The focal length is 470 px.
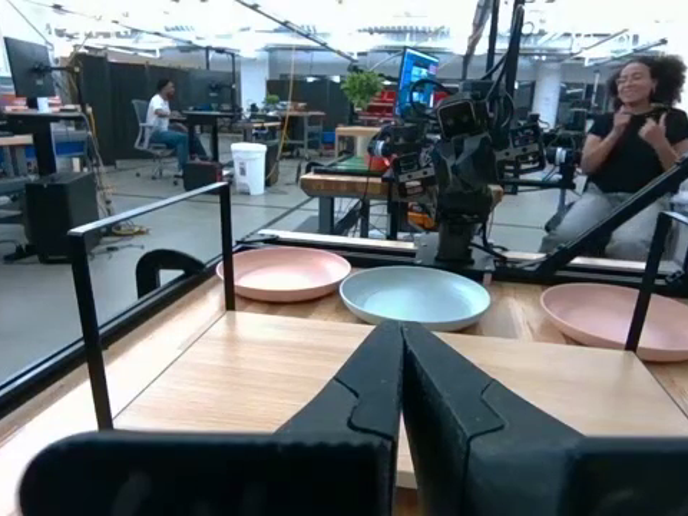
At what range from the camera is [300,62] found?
4476mm

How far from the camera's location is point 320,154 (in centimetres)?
472.7

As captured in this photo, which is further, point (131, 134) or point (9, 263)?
point (131, 134)

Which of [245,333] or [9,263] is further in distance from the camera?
[9,263]

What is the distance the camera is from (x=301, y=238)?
2.971 feet

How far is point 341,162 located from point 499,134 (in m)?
1.680

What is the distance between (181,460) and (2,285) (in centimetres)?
359.6

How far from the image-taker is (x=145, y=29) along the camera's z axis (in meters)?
4.455

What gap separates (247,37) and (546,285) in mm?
4491

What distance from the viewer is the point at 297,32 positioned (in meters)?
4.203

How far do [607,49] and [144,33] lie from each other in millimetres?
4131

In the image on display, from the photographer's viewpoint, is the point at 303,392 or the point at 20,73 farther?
the point at 20,73

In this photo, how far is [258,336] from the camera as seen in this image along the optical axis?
0.447 metres

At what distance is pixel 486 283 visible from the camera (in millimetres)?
725

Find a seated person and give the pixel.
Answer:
(631, 144)

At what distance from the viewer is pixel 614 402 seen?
35.1 centimetres

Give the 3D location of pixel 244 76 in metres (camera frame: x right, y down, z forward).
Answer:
(-0.986, -1.800, 4.651)

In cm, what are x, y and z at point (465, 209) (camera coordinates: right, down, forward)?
(18.4, -7.3, 69.9)
